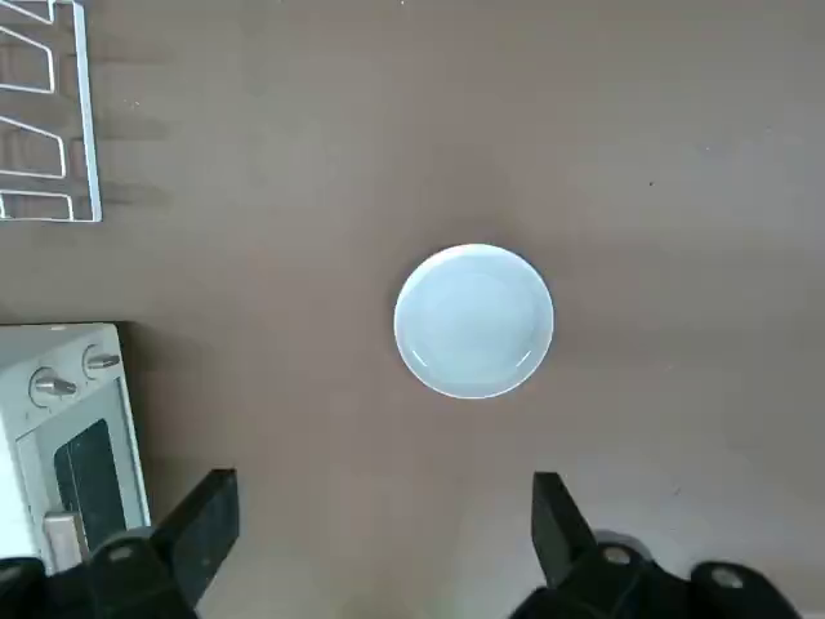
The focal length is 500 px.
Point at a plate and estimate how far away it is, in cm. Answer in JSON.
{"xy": [473, 308], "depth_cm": 59.6}
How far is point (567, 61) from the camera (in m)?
0.540
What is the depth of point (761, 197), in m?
0.571
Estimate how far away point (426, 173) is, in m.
0.568
